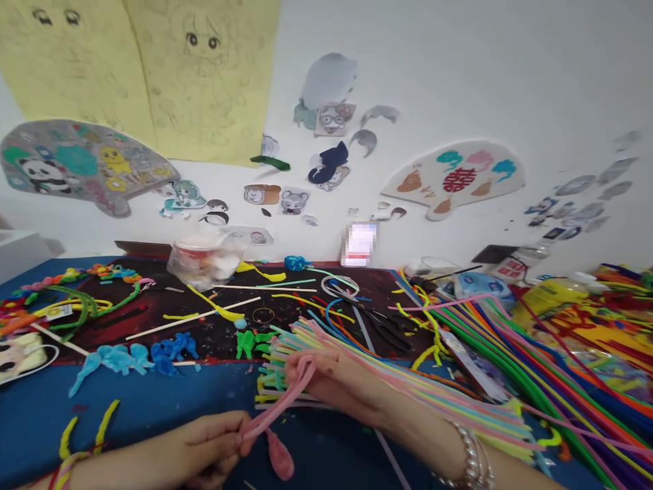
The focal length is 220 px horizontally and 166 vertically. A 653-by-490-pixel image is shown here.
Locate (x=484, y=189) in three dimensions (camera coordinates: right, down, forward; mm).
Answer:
(360, -172, 626)

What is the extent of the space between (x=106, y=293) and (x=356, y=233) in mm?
573

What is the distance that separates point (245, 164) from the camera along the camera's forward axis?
16.33 inches

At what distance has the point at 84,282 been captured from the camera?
0.314 m

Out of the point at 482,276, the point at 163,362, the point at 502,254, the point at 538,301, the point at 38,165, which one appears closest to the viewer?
the point at 163,362

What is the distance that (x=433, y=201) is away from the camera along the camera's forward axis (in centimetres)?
60.4

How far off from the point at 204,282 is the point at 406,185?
0.528m

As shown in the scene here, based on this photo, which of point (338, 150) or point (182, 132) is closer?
point (182, 132)

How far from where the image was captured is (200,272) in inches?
14.78

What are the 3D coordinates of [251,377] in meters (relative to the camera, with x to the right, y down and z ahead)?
(-0.103, 0.245, 0.276)

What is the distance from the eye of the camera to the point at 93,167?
32.1 cm

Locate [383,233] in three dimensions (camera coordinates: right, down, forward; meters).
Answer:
(0.144, -0.039, 0.633)

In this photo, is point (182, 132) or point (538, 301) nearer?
point (182, 132)

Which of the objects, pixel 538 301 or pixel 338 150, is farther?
pixel 538 301

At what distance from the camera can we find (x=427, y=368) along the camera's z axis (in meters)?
0.387

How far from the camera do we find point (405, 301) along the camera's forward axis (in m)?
0.558

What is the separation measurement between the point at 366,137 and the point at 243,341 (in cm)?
53.4

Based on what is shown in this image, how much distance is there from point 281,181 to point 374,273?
0.393 meters

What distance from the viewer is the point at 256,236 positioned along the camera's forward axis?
53.6 centimetres

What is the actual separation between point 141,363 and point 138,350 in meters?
0.023

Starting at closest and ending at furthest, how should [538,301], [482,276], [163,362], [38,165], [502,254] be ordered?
[163,362] < [38,165] < [538,301] < [482,276] < [502,254]

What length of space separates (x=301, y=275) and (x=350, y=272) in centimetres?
13.5

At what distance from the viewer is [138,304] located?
30.7 cm
